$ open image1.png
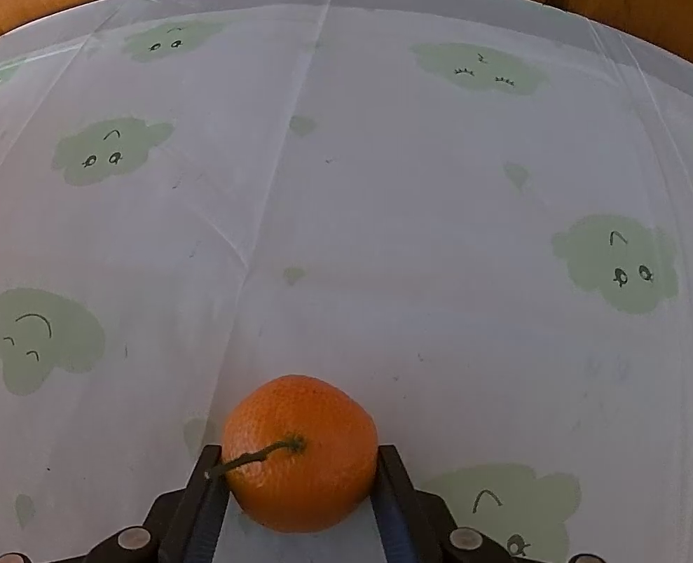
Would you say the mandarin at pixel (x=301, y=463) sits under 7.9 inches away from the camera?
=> yes
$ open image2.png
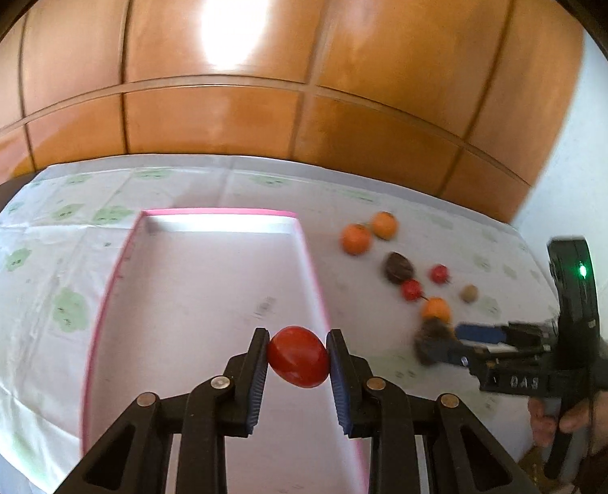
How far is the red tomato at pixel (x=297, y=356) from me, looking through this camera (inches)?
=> approximately 3.7 inches
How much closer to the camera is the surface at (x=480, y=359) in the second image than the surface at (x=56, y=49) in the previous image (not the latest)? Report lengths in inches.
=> 4.3 inches
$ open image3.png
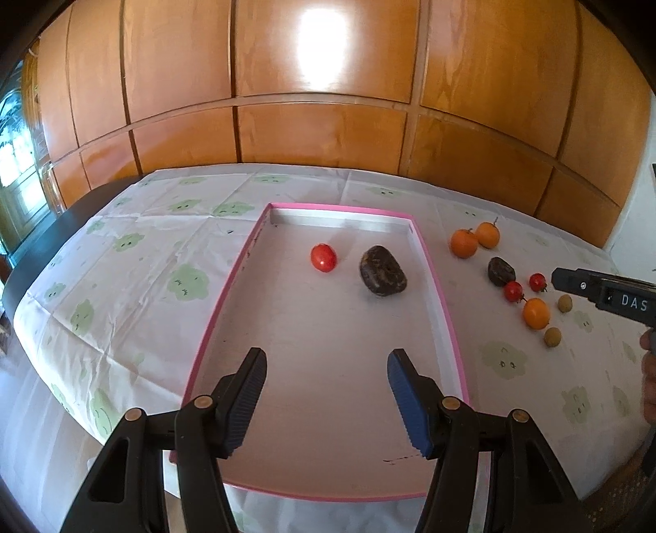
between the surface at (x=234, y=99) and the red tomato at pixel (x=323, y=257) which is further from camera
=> the surface at (x=234, y=99)
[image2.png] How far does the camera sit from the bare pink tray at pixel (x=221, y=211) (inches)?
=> approximately 10.6 inches
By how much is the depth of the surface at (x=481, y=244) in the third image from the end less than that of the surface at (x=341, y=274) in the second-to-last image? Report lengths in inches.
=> 5.0 inches
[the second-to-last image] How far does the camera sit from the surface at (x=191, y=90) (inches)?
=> approximately 14.5 inches
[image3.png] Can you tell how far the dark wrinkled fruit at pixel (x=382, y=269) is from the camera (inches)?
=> approximately 8.8 inches
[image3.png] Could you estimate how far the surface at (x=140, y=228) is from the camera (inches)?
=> approximately 13.0 inches
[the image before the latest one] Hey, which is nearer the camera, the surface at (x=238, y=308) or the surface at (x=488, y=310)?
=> the surface at (x=238, y=308)
